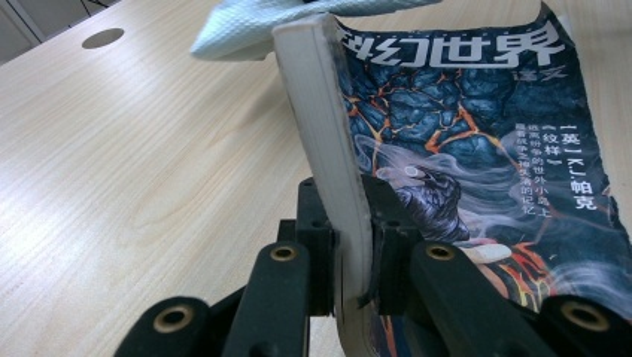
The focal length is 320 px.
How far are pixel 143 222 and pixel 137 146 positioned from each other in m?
0.074

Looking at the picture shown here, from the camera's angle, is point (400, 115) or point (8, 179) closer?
point (400, 115)

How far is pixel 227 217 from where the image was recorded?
0.592 feet

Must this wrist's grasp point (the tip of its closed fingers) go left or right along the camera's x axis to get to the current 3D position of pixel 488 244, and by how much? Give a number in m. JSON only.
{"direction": "right", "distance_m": 0.069}

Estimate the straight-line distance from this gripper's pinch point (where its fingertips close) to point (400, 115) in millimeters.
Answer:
112

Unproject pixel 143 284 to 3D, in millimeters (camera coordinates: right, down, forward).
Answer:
(-86, 53, 160)

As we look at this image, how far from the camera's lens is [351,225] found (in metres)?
0.078

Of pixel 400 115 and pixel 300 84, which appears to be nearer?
pixel 300 84

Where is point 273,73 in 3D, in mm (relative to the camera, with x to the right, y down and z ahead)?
(-36, -89, 274)

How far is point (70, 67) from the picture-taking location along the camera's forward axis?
13.31 inches

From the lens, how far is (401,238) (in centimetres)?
7.6

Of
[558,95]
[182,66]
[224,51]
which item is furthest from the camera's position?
[182,66]

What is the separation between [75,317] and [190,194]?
81 mm

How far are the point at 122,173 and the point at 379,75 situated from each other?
0.621 feet

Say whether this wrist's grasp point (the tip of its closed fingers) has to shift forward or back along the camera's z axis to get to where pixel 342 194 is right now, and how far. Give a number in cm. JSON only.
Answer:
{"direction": "back", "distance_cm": 3.8}

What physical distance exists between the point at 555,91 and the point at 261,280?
0.736ft

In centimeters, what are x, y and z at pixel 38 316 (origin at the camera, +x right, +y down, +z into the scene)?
(-13.6, 6.7, 15.7)

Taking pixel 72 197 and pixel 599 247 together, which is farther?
pixel 72 197

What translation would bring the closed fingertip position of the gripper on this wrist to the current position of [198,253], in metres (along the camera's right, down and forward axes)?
(-0.070, 0.032, 0.054)

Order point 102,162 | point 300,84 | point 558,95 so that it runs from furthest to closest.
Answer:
point 102,162
point 558,95
point 300,84

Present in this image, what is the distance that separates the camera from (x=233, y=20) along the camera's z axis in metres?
0.167

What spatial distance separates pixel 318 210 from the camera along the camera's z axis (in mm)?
86

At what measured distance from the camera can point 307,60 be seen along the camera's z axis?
0.210 feet

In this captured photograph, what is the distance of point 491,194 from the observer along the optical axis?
0.534ft

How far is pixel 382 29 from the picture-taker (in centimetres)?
30.0

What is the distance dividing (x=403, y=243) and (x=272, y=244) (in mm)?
31

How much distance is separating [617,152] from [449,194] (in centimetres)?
9.7
